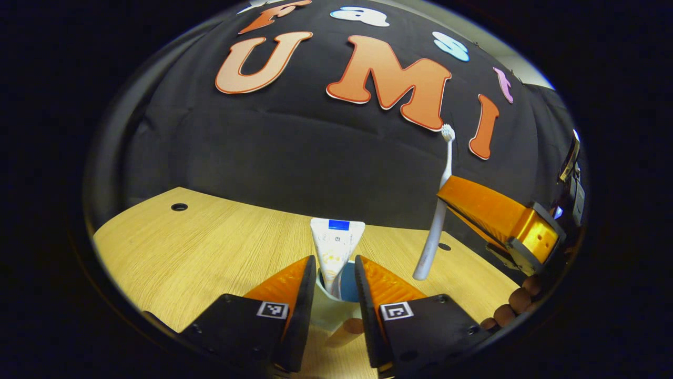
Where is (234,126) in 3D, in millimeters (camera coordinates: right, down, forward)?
(-305, -228, 395)

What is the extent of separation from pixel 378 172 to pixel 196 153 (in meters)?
0.615

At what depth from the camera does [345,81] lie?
378 mm

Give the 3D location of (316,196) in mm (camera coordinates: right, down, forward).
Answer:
(-63, 8, 506)

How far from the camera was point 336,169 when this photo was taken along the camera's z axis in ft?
1.575

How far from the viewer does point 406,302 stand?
0.068m

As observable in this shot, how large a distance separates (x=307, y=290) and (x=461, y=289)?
409 millimetres

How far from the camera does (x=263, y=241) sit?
1.162ft

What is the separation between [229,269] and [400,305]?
0.305 m

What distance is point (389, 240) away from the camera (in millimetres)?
479

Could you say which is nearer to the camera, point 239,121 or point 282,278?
point 282,278

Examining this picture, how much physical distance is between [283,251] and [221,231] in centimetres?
16.8

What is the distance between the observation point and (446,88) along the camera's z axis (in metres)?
0.393

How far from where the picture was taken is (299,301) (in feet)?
0.252

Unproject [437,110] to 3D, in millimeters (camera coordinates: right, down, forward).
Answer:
(336, -315, 425)

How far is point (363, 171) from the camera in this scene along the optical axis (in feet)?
1.607

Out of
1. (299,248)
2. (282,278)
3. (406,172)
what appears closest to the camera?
(282,278)

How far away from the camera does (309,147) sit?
44.8 centimetres

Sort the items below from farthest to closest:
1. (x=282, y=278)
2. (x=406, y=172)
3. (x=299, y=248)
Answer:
(x=406, y=172) > (x=299, y=248) > (x=282, y=278)

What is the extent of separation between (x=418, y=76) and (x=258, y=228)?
0.720 metres

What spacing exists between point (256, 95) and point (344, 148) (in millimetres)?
322

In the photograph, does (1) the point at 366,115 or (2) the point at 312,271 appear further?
(1) the point at 366,115

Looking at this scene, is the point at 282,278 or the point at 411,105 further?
the point at 411,105
